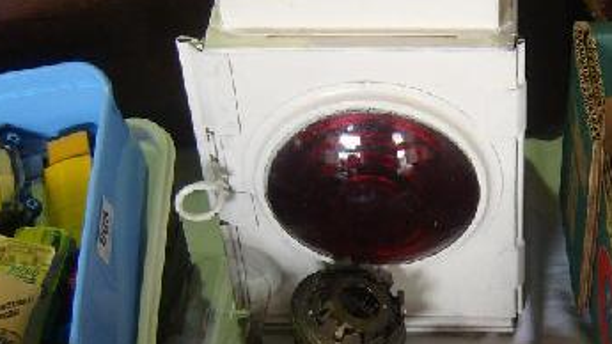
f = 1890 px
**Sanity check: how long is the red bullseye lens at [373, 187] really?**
5.0 inches

